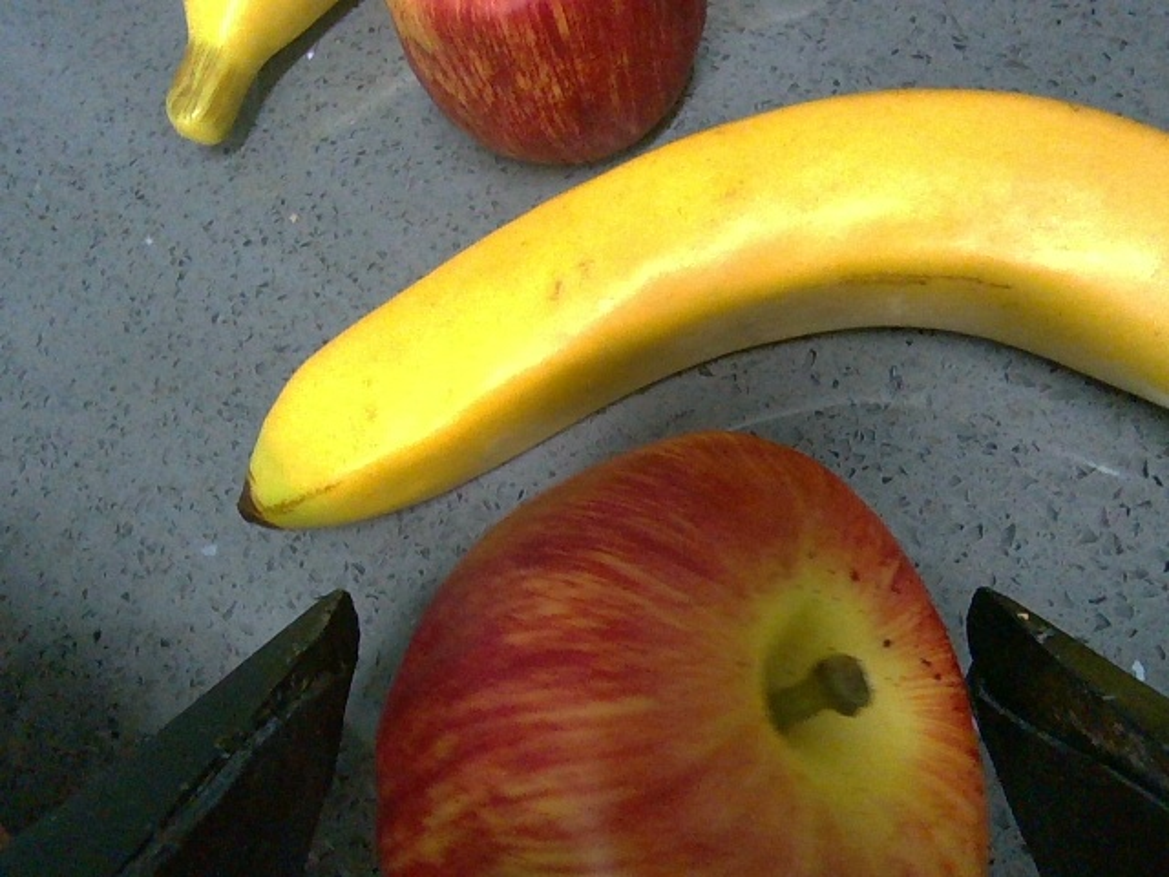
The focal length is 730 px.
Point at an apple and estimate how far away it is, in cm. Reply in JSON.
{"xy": [684, 667], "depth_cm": 7.0}
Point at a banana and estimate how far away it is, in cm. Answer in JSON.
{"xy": [1000, 218], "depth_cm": 11.1}
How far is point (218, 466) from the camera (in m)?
0.17
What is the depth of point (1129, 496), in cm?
12.6
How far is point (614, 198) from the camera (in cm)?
12.6
